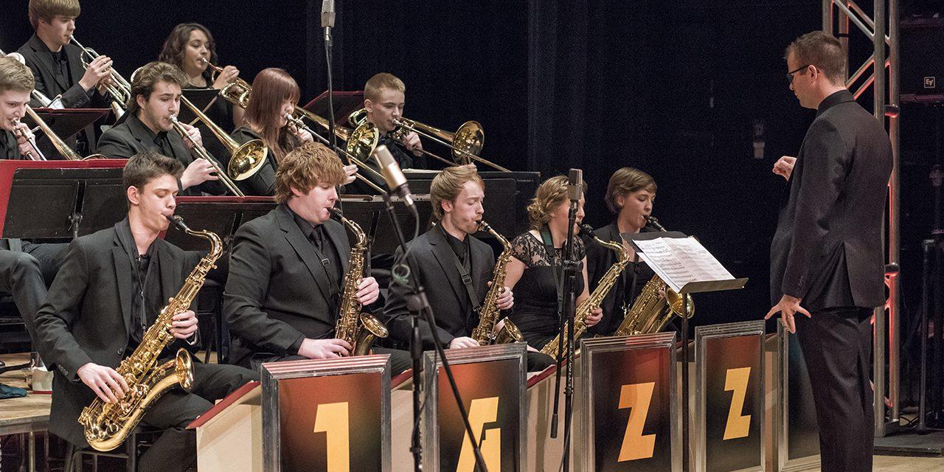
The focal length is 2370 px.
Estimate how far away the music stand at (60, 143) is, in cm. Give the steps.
Edge pixels: (26, 107), (103, 158)
Physical size parallel to the image plane ≈ 40.6 cm
Apparent size = √((103 - 26)² + (158 - 107)²) = 92 px
Depth = focal length · physical size / apparent size = 2370 · 40.6 / 92 = 1045.9 cm
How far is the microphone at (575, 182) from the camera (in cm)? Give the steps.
Edge pixels: (576, 168), (576, 200)
Physical size parallel to the image plane ≈ 11.3 cm
Apparent size = 200 - 168 = 32 px
Depth = focal length · physical size / apparent size = 2370 · 11.3 / 32 = 836.9 cm
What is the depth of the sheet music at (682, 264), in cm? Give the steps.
Edge pixels: (631, 240), (746, 281)
Physical size parallel to the image plane ≈ 45.6 cm
Apparent size = √((746 - 631)² + (281 - 240)²) = 122 px
Depth = focal length · physical size / apparent size = 2370 · 45.6 / 122 = 885.8 cm
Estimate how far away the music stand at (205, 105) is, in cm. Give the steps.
Edge pixels: (180, 109), (230, 109)
Physical size parallel to the image plane ≈ 25.8 cm
Apparent size = 230 - 180 = 50 px
Depth = focal length · physical size / apparent size = 2370 · 25.8 / 50 = 1222.9 cm
